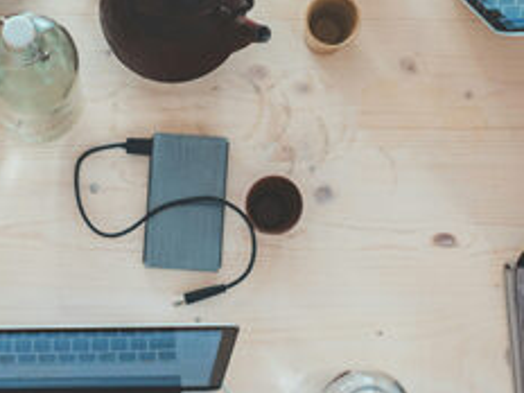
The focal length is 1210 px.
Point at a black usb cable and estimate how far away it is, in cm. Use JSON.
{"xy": [166, 206], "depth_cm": 118.2}
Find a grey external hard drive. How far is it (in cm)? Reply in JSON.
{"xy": [190, 222], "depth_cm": 118.4}
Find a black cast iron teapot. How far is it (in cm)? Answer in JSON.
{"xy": [175, 7], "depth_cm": 105.0}
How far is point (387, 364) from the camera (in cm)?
117.9
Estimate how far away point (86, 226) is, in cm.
118.9
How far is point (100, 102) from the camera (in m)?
1.21
